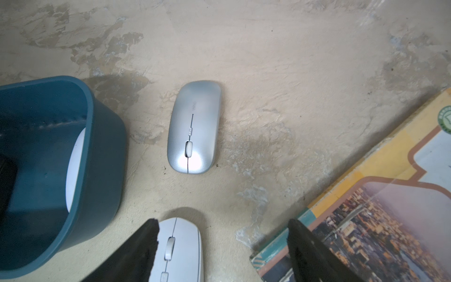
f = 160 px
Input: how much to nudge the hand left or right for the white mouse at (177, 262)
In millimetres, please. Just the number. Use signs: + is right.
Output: -41
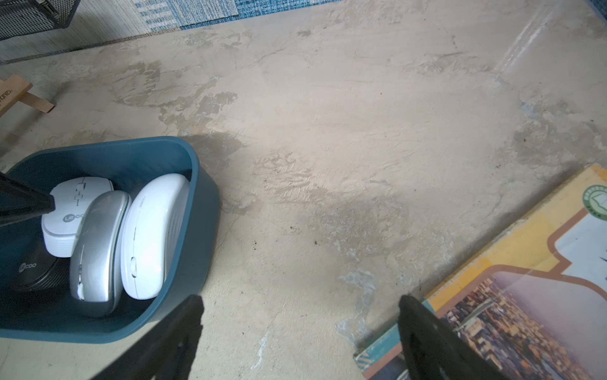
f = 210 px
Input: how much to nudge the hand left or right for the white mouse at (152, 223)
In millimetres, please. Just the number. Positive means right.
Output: -132
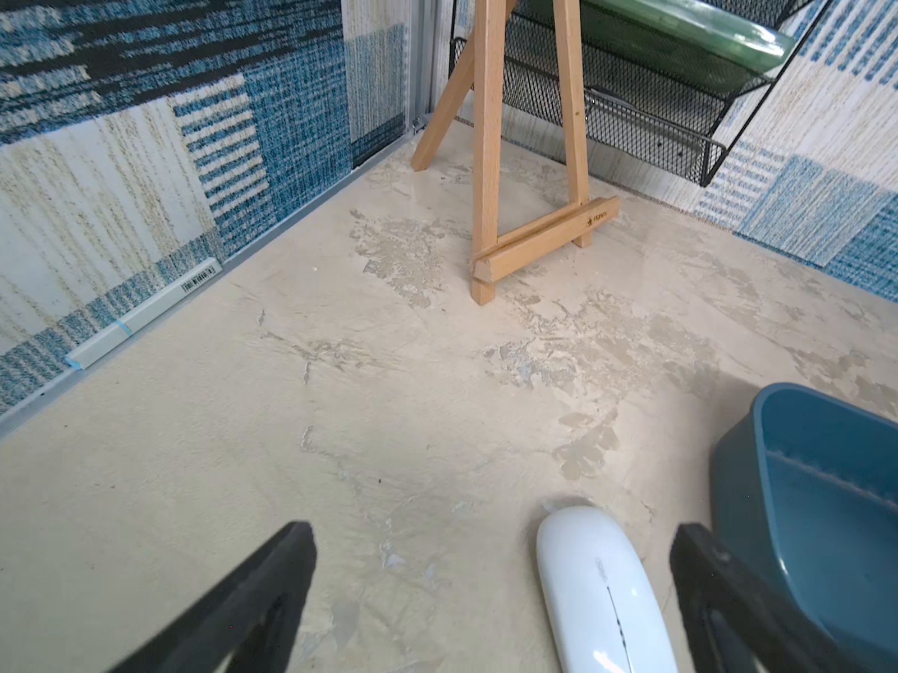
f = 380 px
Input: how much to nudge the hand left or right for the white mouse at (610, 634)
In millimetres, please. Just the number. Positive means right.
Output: 57
